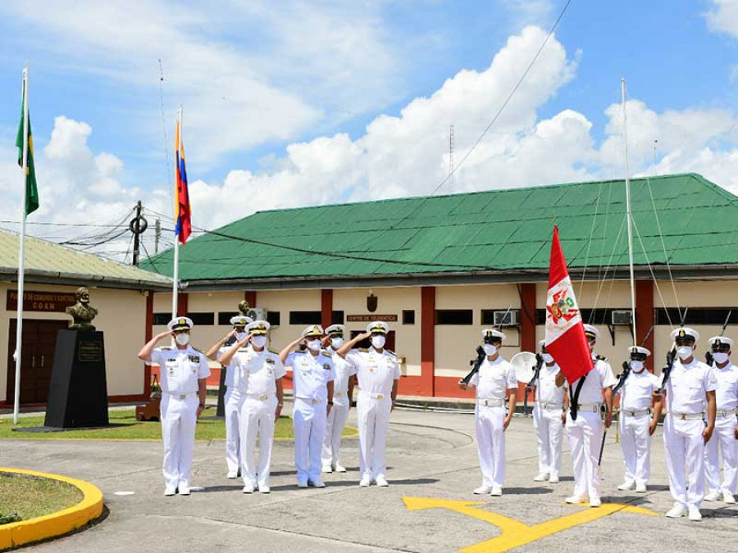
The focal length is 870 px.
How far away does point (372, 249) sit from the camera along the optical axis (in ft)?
99.1

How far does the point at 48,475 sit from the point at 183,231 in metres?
9.63

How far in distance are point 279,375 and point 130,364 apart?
1586cm

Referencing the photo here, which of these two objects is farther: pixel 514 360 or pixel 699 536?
pixel 514 360

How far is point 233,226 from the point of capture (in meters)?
37.4

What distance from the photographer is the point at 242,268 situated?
3184 cm

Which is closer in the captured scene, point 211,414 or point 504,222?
point 211,414

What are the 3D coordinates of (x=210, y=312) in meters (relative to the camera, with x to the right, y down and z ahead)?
(-5.90, 1.34, 32.44)

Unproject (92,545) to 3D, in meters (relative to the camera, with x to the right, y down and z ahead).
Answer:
(-2.32, 2.26, 7.32)

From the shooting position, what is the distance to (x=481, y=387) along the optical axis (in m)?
10.2

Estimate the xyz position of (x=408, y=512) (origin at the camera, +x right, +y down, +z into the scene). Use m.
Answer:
(0.40, 2.37, 8.77)

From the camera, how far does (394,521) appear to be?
8312 millimetres

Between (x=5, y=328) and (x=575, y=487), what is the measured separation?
658 inches

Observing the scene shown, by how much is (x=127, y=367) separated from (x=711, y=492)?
18232mm

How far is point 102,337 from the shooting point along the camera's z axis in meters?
16.8

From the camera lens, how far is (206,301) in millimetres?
32562

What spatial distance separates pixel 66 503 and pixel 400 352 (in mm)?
19813

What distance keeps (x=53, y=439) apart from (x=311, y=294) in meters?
15.7

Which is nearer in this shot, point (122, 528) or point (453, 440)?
point (122, 528)

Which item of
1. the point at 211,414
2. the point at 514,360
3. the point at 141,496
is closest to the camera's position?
the point at 141,496

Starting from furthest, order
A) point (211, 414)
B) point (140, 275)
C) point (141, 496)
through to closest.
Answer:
point (140, 275) → point (211, 414) → point (141, 496)

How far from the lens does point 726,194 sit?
84.5 ft

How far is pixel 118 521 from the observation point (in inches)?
328
